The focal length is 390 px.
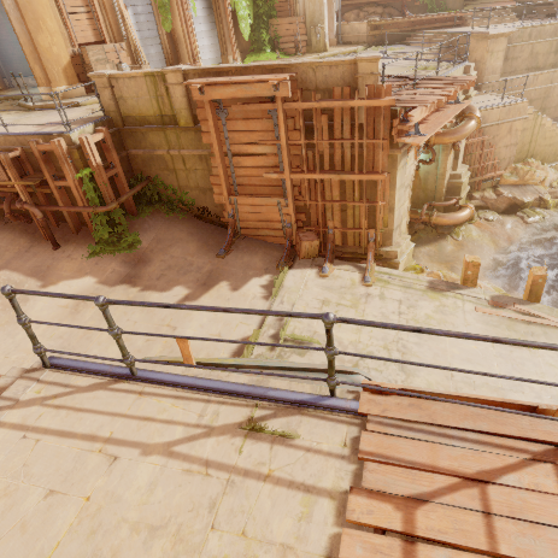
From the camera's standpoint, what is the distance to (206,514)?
2.82 meters

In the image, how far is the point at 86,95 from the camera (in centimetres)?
1491

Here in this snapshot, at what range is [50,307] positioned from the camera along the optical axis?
1029cm

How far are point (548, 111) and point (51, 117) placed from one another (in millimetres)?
23743

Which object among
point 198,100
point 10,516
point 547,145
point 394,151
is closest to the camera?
point 10,516

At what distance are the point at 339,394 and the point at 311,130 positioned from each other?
8599mm

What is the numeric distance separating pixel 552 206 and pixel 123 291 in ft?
63.6

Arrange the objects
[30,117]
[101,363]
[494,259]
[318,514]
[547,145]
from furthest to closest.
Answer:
1. [547,145]
2. [494,259]
3. [30,117]
4. [101,363]
5. [318,514]

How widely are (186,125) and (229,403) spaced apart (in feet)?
32.3

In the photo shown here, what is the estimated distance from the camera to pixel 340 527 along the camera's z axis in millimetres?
2617

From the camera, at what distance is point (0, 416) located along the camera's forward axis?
3.81 metres

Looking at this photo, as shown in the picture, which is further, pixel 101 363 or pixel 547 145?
pixel 547 145

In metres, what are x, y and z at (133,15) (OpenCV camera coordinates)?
(-5.72, -10.47, 15.74)

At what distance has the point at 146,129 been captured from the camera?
38.8ft

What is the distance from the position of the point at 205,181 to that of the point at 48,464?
10.1 m

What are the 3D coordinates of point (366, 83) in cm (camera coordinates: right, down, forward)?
(218, -480, 934)

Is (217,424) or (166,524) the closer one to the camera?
(166,524)

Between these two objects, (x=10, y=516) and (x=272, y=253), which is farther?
(x=272, y=253)

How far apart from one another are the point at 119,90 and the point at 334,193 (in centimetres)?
688

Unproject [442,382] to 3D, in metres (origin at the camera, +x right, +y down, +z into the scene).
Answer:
(3.67, 2.31, 8.35)

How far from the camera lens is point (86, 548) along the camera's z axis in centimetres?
275

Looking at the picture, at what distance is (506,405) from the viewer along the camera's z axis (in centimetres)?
312

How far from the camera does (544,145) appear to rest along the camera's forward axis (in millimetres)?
18001
